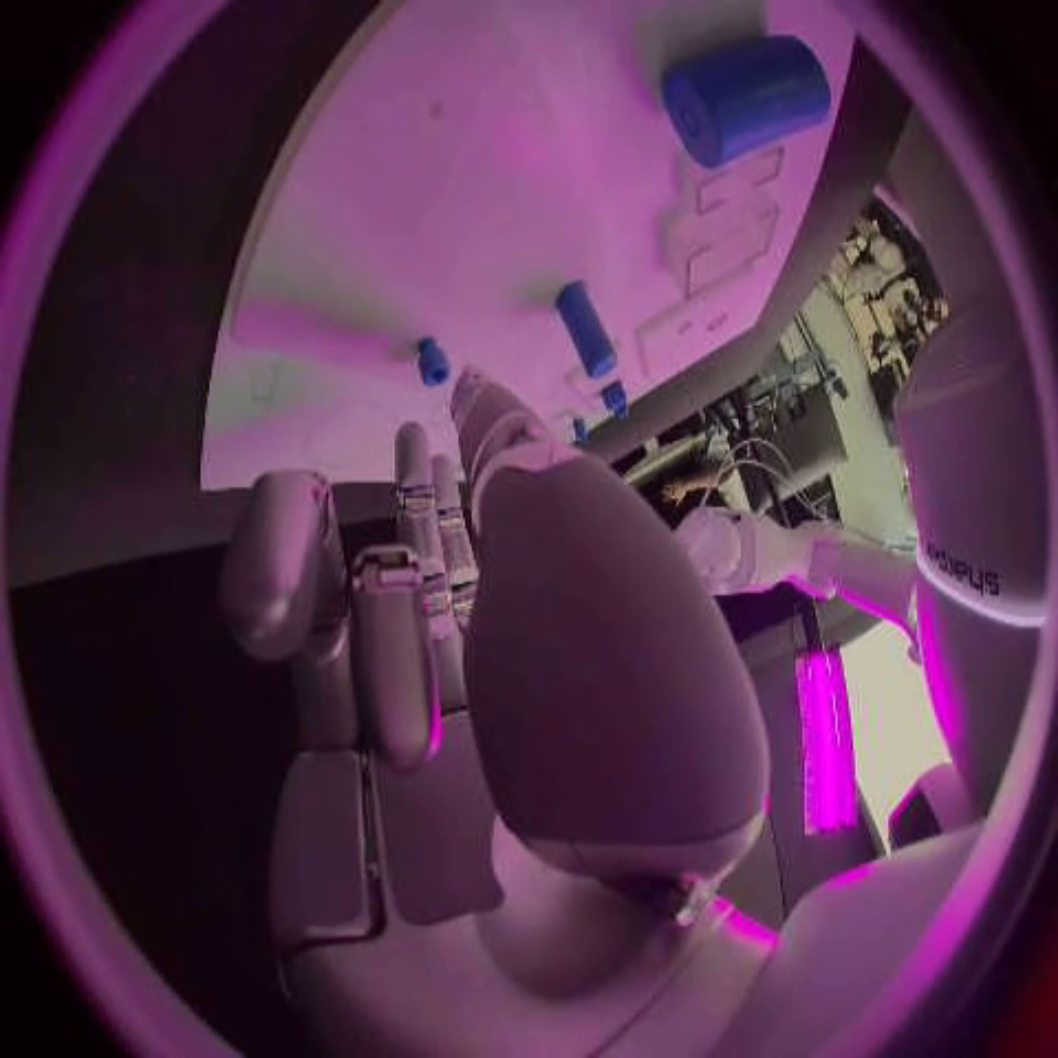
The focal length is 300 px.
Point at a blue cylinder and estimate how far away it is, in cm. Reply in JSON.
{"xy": [578, 314], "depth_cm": 12.6}
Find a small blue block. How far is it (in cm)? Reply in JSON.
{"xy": [435, 369], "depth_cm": 11.5}
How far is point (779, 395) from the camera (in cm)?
108.6
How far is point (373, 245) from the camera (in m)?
0.078
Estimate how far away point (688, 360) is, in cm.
30.0
